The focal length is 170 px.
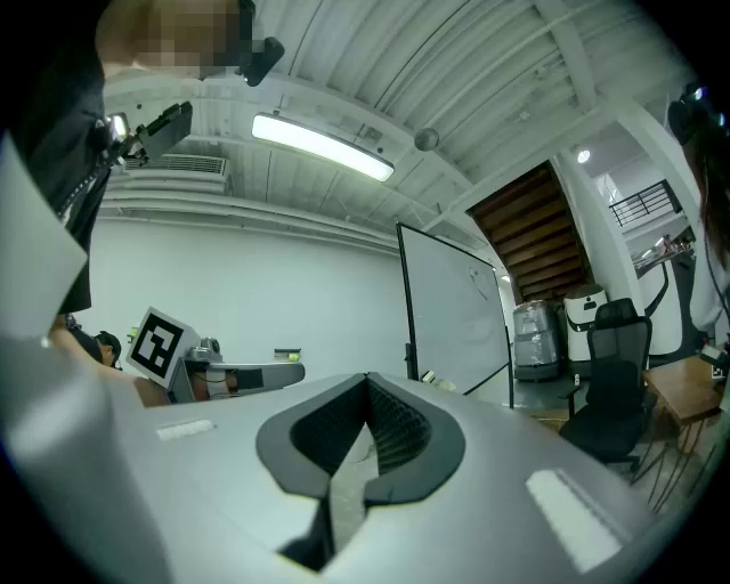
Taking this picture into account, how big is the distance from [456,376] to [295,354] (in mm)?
1653

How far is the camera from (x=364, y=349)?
89.79 inches

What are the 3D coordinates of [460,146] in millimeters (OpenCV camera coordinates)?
(943, -1446, 1305)

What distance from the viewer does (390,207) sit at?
7.219 ft

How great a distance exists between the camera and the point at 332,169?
1.60 metres

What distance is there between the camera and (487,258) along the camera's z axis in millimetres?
3217

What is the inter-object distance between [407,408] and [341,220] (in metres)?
2.39

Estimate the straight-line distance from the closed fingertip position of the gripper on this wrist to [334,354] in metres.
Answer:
2.12

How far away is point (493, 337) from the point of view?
102.5cm

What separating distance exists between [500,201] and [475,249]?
1.33 meters

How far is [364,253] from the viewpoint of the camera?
2.80m

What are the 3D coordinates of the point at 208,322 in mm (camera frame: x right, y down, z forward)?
(-1695, 344, 1445)

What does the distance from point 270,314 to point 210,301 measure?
2.319 ft

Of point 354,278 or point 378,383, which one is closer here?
point 378,383

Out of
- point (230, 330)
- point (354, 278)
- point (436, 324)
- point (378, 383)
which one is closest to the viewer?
point (378, 383)

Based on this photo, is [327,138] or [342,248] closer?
[327,138]

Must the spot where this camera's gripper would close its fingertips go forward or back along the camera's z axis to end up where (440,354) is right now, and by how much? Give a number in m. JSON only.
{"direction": "forward", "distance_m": 0.592}

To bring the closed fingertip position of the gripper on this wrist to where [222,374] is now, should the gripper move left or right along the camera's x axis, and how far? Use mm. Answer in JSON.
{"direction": "left", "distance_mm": 140}

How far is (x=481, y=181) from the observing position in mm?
1543

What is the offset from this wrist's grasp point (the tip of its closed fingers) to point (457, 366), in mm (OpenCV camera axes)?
(451, 319, 632)

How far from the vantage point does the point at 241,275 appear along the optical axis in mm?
1764

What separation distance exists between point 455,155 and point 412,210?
92.9cm

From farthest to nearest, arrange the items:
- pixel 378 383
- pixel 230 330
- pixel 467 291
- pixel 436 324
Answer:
1. pixel 230 330
2. pixel 467 291
3. pixel 436 324
4. pixel 378 383

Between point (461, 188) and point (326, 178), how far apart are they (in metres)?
1.67

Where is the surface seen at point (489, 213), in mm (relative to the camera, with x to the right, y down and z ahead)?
(1796, -1112, 2073)

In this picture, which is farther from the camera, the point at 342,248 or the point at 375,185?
the point at 342,248

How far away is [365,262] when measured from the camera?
2744mm
